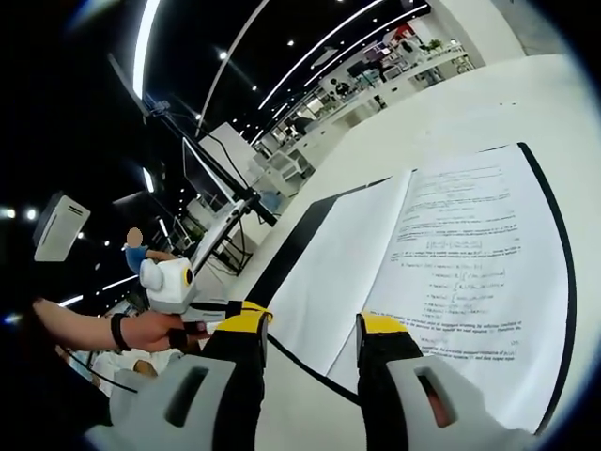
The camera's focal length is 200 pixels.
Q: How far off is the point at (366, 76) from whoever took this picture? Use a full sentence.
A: Relative to the camera, the point at (366, 76) sits at a depth of 160.3 inches.
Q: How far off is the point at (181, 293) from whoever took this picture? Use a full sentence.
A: Seen from the camera, the point at (181, 293) lies at a depth of 8.3 inches.
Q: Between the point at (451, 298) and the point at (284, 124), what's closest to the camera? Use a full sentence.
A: Looking at the point at (451, 298) and the point at (284, 124), the camera sits closer to the point at (451, 298).
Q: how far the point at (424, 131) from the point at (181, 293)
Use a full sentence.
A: Measured in 3D, the distance from the point at (424, 131) to the point at (181, 293) is 21.5 inches.
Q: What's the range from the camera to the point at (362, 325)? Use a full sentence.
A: Along the camera's viewing axis, the point at (362, 325) is 3.6 inches out.
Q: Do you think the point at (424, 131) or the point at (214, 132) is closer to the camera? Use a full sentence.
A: For the point at (424, 131) versus the point at (214, 132), closer to the camera is the point at (424, 131).
